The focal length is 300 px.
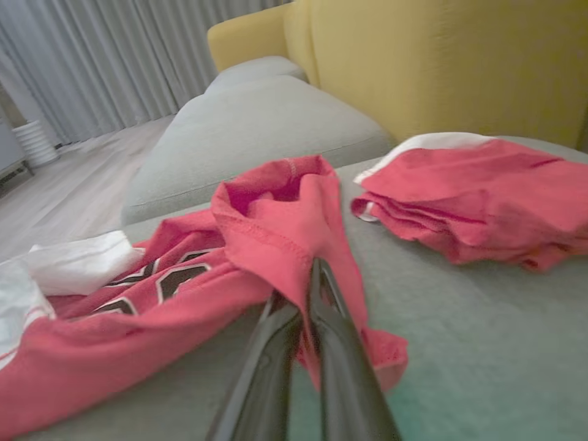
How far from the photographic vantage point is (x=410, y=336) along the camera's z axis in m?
0.160

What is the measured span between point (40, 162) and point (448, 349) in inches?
140.36

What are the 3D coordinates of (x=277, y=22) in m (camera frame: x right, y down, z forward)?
(-0.120, -1.479, 2.367)

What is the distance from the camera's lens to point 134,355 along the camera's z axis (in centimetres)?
14.2

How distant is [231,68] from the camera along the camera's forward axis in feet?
7.373

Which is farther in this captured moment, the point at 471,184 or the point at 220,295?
the point at 471,184

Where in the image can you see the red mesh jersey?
(278, 244)

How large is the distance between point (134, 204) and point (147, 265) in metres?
0.391

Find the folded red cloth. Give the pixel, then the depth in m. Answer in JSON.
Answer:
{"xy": [511, 203], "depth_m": 0.159}

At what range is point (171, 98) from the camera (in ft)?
11.094

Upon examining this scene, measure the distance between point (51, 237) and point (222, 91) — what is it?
40.35 inches

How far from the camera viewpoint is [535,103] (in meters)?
0.482

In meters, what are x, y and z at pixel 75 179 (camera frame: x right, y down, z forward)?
(-1.518, -0.281, 2.134)

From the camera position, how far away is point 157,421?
0.149m

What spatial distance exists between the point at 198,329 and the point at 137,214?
1.587ft

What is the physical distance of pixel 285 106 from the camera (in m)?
0.783

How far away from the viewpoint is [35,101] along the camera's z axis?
10.457 feet

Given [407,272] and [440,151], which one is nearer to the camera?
[407,272]

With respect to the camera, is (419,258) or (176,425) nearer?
(176,425)
